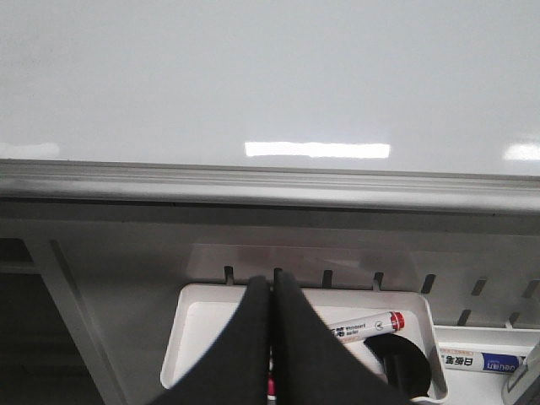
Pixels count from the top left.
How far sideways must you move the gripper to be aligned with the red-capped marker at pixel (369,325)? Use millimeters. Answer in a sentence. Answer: Taken left-right from the claw, the red-capped marker at pixel (369,325) is located 78 mm to the right.
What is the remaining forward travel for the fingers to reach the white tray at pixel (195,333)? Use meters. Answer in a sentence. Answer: The fingertips would come level with the white tray at pixel (195,333) after a forward move of 0.170 m.
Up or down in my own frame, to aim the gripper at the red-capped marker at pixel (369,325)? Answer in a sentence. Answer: For pointing at the red-capped marker at pixel (369,325), the required vertical shift in the tool frame is down.
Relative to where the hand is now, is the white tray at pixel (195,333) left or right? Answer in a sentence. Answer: To grasp the white tray at pixel (195,333), the jaws have to slide left.
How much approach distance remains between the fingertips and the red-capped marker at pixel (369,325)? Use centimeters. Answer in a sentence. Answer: The red-capped marker at pixel (369,325) lies ahead of the gripper tips, along the gripper axis, by 17.0 cm.
